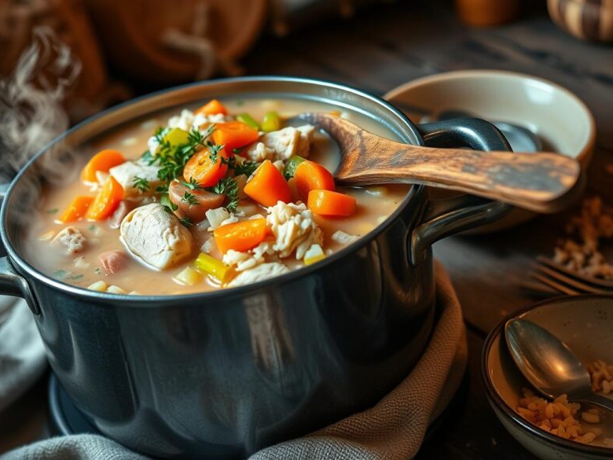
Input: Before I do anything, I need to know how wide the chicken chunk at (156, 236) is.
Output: Best guess: 43 millimeters.
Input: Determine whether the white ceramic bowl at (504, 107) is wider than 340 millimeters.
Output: No.
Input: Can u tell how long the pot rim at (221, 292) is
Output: Roughly 219 millimeters at its longest.
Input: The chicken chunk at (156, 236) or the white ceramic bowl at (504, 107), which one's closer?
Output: The chicken chunk is closer to the camera.
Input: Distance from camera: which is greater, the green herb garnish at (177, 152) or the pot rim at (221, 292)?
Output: The green herb garnish is the farther one.
